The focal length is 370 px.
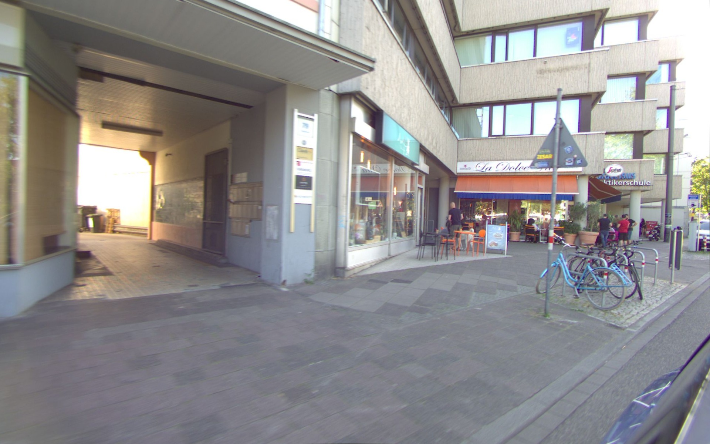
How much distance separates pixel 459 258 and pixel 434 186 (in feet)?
40.0

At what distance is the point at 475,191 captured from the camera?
64.2ft

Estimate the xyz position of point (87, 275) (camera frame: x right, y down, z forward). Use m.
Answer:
(-4.76, 1.01, 6.66)

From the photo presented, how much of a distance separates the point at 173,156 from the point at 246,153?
6.43 meters

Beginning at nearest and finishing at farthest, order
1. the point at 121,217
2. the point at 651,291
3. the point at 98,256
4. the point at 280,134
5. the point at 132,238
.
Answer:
the point at 280,134, the point at 651,291, the point at 98,256, the point at 132,238, the point at 121,217

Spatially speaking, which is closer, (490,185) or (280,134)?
(280,134)

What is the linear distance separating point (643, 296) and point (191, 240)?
11.6m

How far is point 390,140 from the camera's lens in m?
8.93

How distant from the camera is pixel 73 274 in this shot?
6.58m

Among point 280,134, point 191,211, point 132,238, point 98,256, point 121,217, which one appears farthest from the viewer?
point 121,217

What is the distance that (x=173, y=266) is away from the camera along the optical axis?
806 centimetres

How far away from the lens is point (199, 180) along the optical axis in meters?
11.1

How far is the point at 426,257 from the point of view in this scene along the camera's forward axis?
10551 millimetres

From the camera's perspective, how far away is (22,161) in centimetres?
428

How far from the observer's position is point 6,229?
427 centimetres

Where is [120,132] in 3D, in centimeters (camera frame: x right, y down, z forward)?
(-736, -262, 1175)

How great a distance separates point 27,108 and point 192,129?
21.0 feet

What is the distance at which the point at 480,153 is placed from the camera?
20125 mm

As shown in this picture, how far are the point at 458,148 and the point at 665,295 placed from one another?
1400 centimetres

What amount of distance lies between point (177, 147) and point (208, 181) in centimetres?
394

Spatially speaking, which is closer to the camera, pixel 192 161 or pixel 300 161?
pixel 300 161

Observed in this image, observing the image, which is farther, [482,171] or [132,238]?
[482,171]

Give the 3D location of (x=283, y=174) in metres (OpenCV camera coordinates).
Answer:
(-1.21, -0.76, 6.63)
